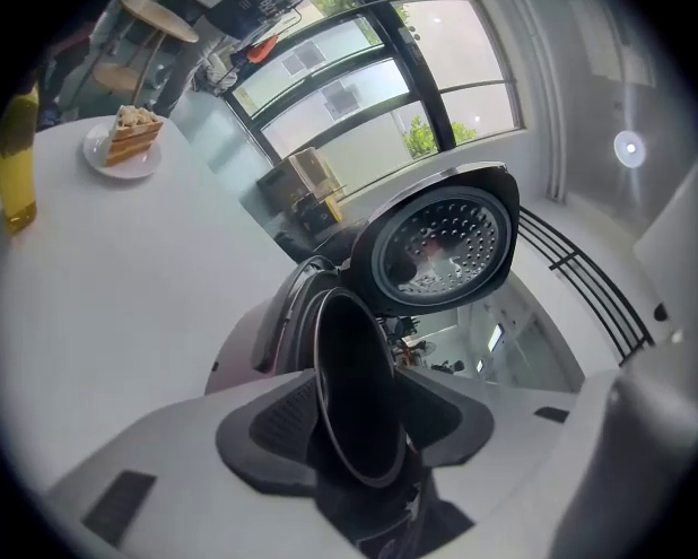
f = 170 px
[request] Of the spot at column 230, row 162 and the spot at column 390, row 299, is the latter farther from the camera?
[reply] nope
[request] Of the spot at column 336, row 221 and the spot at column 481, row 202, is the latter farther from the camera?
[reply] nope
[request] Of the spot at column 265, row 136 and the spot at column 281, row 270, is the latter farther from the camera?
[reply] nope
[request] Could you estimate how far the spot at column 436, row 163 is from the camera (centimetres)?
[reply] 212 cm
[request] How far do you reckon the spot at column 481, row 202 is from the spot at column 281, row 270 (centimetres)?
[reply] 44 cm
